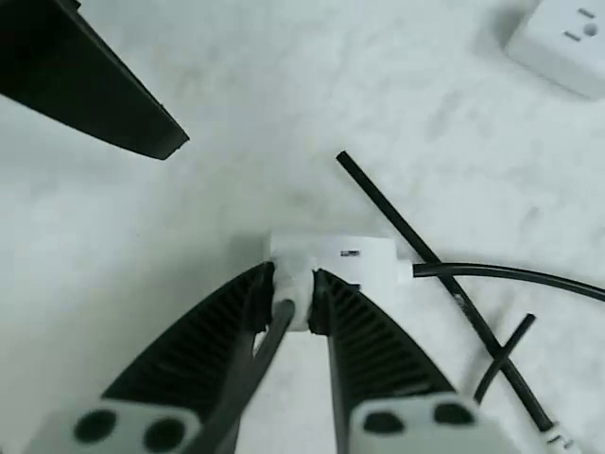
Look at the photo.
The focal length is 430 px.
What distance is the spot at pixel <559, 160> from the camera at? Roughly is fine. The depth of the spot at pixel <559, 160> is 19 cm.
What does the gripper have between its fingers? A white plug with a dark cord
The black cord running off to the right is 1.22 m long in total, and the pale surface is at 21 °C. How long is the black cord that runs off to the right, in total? The cord is 1.22 m long in total.
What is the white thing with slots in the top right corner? It looks like an electrical outlet block, only partly in view.
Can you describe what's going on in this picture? A gripper with black ribbed fingers holds a white plug on a dark cord over a pale surface, with a white block, black cables and another white outlet piece nearby.
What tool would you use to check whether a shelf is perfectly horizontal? A spirit level
